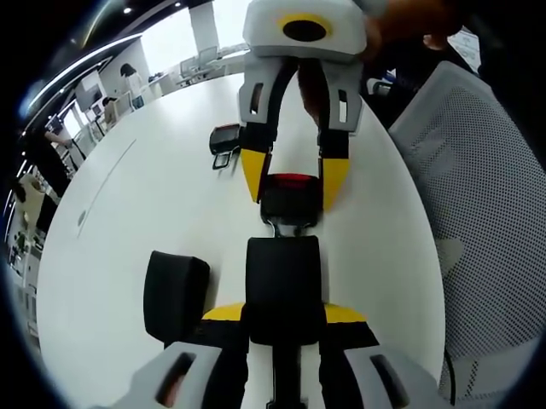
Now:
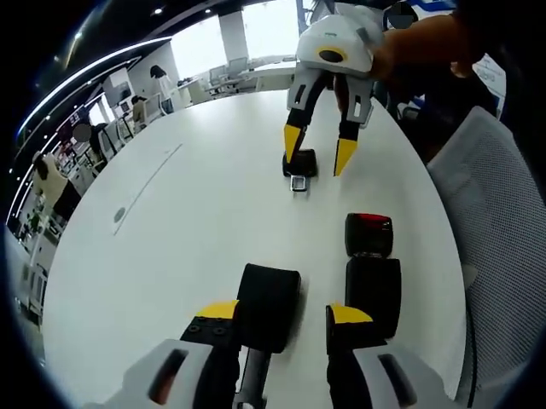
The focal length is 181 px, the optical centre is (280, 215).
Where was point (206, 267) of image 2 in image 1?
[137, 256]
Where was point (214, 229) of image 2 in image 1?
[146, 218]
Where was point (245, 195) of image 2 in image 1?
[175, 180]
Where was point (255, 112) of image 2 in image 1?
[206, 97]
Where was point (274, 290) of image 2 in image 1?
[174, 276]
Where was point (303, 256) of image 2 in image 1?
[220, 239]
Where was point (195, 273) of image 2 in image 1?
[129, 263]
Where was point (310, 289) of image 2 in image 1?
[225, 276]
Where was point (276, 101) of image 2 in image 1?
[230, 84]
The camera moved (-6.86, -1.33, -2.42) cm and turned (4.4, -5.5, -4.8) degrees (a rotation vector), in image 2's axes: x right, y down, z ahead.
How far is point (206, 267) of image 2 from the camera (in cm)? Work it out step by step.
Match in image 1: (137, 256)
Lens distortion: too large to triangulate
Estimated depth ~ 19.6 cm
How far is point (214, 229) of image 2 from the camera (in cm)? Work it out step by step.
Match in image 1: (146, 218)
Lens distortion: too large to triangulate
Estimated depth ~ 22.7 cm
